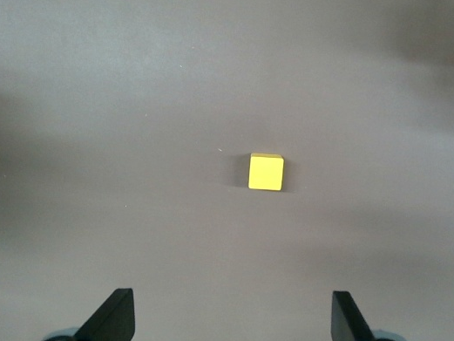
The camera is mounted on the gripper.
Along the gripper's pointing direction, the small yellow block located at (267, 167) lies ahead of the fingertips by 35 cm.
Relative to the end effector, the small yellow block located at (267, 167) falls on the right.
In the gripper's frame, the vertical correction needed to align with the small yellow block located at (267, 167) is 3 cm up.
